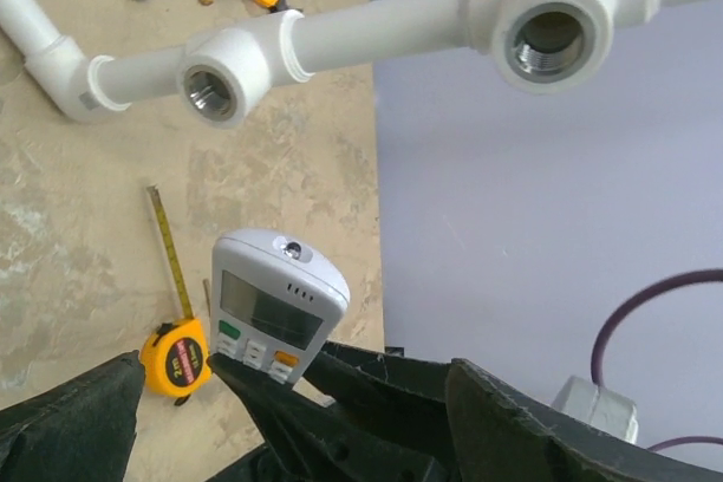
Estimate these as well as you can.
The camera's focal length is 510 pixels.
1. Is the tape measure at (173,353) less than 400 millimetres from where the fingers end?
yes
